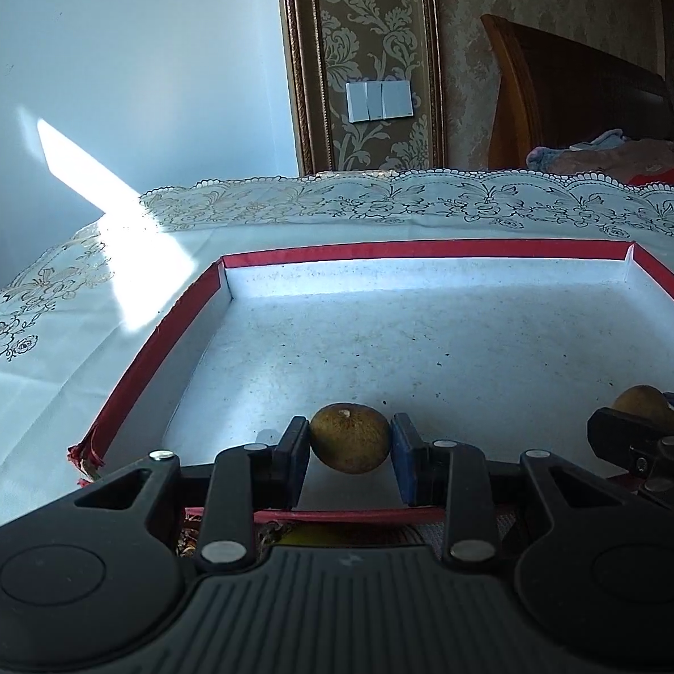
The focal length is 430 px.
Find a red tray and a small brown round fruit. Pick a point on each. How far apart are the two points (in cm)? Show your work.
Red tray: pixel (145, 357), depth ≈ 19.9 cm
Small brown round fruit: pixel (350, 439), depth ≈ 13.9 cm
Difference across the image ≈ 10.7 cm
Depth difference = 19.9 − 13.9 = 6.0 cm
Straight-line distance = √(difference across the image² + depth difference²) = √(10.7² + 6.0²) = 12.3 cm
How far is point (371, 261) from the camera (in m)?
0.280
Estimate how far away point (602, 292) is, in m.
0.269
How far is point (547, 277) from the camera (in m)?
0.278
